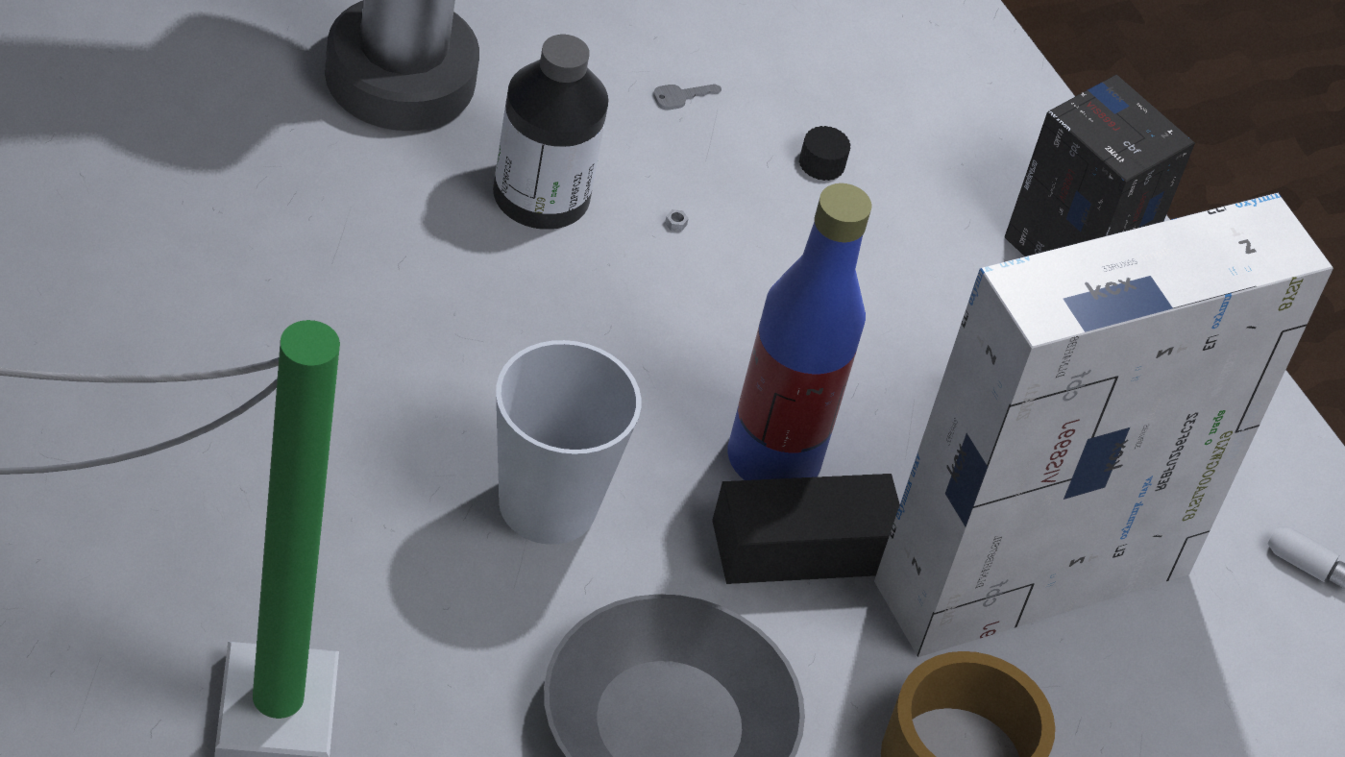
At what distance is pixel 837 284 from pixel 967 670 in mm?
235

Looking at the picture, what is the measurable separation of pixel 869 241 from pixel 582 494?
0.344 m

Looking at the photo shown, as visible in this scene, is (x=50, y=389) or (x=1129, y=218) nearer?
(x=50, y=389)

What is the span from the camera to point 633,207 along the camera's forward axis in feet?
6.631

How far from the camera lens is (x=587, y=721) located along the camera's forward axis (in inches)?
68.81

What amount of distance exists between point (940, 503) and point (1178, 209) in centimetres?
157.3

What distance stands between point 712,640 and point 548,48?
39.5 centimetres

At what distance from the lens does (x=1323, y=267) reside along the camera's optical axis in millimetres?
1673

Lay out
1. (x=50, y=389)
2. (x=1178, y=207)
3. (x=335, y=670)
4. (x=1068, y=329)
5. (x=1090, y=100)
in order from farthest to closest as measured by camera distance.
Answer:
(x=1178, y=207) → (x=1090, y=100) → (x=50, y=389) → (x=335, y=670) → (x=1068, y=329)

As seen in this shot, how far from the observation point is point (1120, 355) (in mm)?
1649

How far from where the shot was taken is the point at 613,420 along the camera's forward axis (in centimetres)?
181.5

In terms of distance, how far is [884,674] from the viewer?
1.809 meters

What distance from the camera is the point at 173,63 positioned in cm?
204.3

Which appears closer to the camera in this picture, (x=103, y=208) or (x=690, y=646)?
(x=690, y=646)

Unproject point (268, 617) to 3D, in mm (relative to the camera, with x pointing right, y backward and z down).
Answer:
(-217, -1640, 128)

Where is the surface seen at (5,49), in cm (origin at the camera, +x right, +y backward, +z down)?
(-44.2, -202.8, -21.8)

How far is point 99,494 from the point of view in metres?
1.808

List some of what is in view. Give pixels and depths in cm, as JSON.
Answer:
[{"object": "box", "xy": [1095, 419], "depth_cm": 169.0}]
